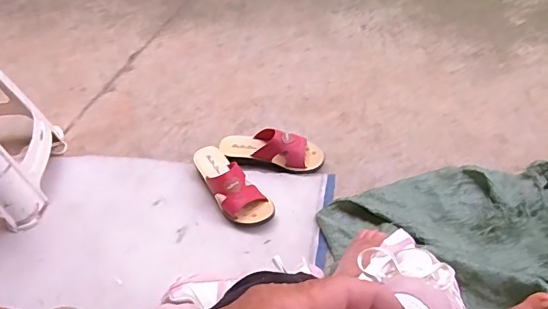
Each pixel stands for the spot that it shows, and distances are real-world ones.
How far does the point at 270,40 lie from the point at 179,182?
1.777ft

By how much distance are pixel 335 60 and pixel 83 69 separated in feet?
2.362

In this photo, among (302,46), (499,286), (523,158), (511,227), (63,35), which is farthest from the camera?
(63,35)

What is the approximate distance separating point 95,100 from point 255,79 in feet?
1.393

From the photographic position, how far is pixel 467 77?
1.190 meters

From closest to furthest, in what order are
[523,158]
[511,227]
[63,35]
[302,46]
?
1. [511,227]
2. [523,158]
3. [302,46]
4. [63,35]

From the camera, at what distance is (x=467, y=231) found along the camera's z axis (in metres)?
0.885

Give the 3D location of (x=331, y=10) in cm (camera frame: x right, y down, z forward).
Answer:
(17.5, -43.7, 143.0)

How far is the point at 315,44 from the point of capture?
4.332 feet

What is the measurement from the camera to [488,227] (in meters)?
0.873

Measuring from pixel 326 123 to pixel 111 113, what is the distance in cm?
54.4

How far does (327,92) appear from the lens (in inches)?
46.56

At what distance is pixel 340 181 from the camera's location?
100.3 cm

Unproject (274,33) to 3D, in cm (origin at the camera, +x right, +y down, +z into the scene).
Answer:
(0.2, -35.2, 136.7)

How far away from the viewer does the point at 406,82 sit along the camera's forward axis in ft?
3.900

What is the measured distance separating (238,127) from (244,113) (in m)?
0.049

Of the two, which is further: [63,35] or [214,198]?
[63,35]

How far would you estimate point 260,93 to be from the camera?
1.194m

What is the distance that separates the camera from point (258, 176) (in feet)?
3.330

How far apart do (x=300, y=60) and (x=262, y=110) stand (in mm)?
216

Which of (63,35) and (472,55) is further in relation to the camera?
(63,35)

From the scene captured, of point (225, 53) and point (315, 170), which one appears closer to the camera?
point (315, 170)

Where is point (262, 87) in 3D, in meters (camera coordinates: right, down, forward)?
(-0.029, -0.173, 1.207)
